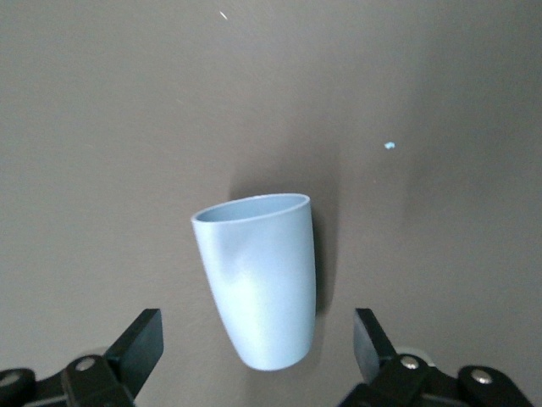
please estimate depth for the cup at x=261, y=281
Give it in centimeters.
21.9cm

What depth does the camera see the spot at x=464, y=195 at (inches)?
9.8in

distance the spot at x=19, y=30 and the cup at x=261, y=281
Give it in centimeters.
28.4cm

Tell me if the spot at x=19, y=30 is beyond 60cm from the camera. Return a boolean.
false

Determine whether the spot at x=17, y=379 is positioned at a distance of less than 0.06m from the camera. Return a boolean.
false

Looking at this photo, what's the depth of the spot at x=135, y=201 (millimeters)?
273mm

